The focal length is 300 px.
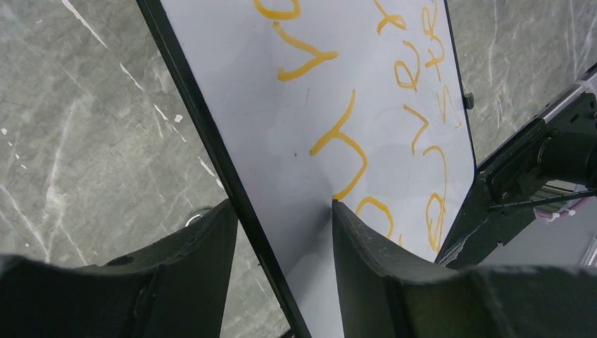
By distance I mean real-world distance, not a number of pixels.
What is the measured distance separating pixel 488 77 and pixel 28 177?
480 mm

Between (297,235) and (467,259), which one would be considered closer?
(297,235)

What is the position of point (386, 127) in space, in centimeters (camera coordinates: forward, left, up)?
(19.4, -5.7, 2.8)

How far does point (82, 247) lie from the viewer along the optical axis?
0.266 metres

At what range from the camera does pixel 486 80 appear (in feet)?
1.195

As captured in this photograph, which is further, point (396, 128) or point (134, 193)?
point (134, 193)

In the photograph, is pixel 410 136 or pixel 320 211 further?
pixel 410 136

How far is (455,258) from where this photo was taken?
1.305 feet

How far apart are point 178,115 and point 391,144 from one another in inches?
7.25

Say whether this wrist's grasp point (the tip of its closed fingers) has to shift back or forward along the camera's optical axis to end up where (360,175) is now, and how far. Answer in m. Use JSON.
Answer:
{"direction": "forward", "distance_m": 0.022}

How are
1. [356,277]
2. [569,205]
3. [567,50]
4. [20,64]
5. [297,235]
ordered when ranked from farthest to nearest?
[569,205] → [567,50] → [20,64] → [297,235] → [356,277]

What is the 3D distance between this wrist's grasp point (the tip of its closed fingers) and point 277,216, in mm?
24

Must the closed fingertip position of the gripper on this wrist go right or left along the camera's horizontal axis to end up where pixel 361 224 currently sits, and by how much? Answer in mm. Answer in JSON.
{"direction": "right", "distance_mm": 29}

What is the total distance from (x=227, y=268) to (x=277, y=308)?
0.253 meters

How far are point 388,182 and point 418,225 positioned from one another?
0.055 metres

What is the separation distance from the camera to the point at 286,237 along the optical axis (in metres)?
0.129

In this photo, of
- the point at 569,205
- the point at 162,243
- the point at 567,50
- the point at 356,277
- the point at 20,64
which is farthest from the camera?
the point at 569,205

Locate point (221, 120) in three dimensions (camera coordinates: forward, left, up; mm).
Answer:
(108, 27, 18)

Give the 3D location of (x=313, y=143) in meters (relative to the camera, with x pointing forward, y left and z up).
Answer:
(0.144, -0.008, 0.013)

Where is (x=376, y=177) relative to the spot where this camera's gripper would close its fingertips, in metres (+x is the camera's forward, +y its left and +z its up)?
(0.035, -0.054, 0.013)

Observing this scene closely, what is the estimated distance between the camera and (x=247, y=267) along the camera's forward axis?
31.9cm

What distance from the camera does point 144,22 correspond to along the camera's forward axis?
9.74 inches

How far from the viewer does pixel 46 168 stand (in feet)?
0.809

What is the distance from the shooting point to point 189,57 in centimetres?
10.0

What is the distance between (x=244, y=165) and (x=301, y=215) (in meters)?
0.038

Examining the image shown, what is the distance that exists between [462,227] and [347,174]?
30.8 centimetres

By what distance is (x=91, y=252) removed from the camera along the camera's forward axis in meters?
0.270
